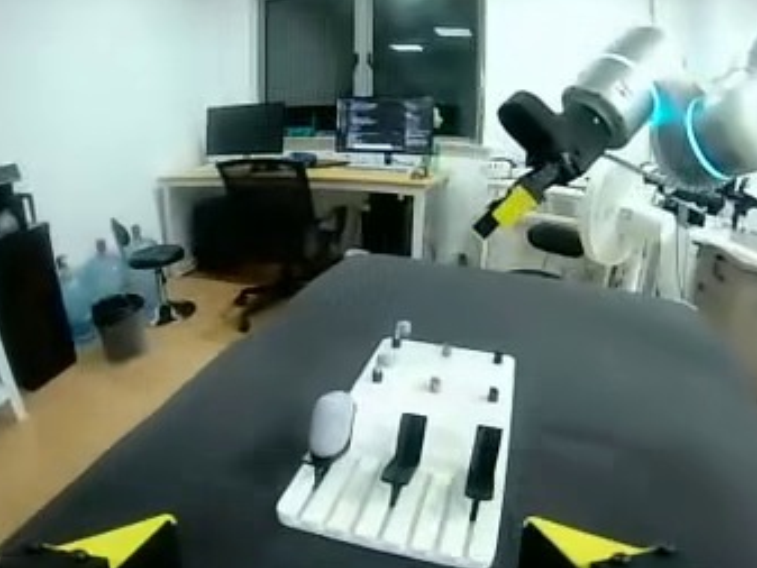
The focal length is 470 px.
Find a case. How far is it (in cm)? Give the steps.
Location: (326, 425)
Opposite edges: (325, 461), (337, 391)
Span in the image = √((337 - 325)² + (461 - 391)²) = 71 px
Actual span ≈ 5.4 cm
Distance = focal length · actual span / span in the image = 470 · 5.4 / 71 = 35.7 cm
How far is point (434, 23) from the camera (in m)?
2.543
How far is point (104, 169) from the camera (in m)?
2.261
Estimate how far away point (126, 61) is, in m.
2.159
